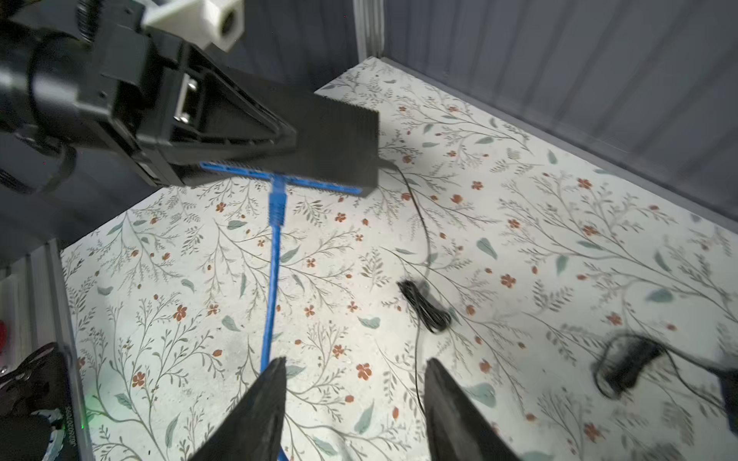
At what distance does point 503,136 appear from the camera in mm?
439

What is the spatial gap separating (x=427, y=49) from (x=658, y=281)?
0.520 m

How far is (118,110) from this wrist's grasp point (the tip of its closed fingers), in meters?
0.156

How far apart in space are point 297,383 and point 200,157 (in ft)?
0.805

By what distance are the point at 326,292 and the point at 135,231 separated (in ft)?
1.146

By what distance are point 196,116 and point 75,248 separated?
1.532ft

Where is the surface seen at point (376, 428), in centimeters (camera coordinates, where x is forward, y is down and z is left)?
(26.1, 19.3, -2.1)

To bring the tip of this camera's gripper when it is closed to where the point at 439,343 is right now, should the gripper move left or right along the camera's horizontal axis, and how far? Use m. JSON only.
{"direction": "right", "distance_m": 0.096}

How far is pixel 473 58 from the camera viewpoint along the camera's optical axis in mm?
486

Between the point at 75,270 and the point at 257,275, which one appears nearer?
the point at 257,275

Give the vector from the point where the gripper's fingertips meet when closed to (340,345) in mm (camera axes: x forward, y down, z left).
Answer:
(210, 82, 17)

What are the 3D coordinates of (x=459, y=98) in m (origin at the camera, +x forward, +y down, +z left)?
(0.502, -0.231, -0.202)

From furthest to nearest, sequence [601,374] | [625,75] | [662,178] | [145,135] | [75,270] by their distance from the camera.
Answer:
1. [75,270]
2. [662,178]
3. [625,75]
4. [601,374]
5. [145,135]

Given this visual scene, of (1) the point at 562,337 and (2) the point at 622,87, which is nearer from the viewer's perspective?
(1) the point at 562,337

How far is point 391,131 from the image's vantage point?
479mm

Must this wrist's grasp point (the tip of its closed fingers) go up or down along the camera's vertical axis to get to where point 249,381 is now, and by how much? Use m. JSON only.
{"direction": "down", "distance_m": 0.118}

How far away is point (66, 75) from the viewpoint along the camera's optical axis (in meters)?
0.133

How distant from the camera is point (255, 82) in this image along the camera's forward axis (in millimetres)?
185

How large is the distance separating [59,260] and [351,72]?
63.4 centimetres

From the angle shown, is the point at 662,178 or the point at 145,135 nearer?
the point at 145,135

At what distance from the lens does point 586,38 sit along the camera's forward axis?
1.153ft

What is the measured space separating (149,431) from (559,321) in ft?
1.534

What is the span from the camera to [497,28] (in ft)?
1.401

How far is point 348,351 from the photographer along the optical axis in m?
0.300

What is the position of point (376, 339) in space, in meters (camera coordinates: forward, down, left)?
(0.303, 0.125, -0.024)

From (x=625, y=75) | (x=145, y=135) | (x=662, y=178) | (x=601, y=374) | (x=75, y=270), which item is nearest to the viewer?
(x=145, y=135)

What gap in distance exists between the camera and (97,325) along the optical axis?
35.5cm
